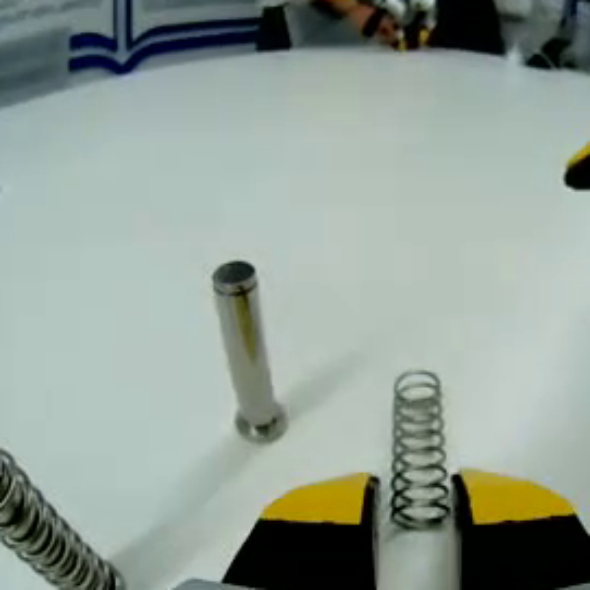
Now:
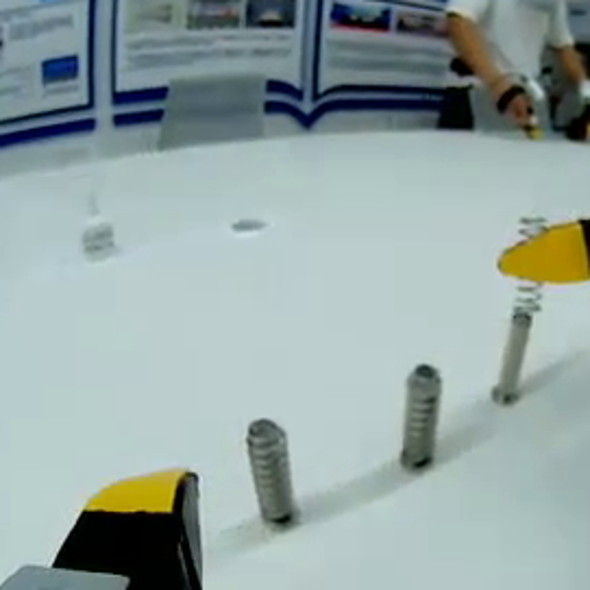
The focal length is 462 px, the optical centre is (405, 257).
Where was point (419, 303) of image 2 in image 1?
[149, 266]
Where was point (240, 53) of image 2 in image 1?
[48, 10]
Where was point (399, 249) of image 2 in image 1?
[148, 188]
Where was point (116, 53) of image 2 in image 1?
out of view
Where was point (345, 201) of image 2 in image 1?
[106, 141]
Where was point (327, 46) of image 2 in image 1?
out of view
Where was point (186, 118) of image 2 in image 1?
out of view
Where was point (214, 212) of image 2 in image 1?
out of view
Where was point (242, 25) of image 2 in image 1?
out of view
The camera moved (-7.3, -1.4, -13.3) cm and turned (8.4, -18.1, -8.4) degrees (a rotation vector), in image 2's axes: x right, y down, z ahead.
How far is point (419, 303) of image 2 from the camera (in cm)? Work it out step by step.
Same point in image 1: (149, 266)
Lens distortion: too large to triangulate
Depth by eye ≈ 37.5 cm
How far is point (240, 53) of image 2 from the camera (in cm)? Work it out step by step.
Same point in image 1: (48, 10)
Lens distortion: too large to triangulate
Depth by eye ≈ 196.7 cm
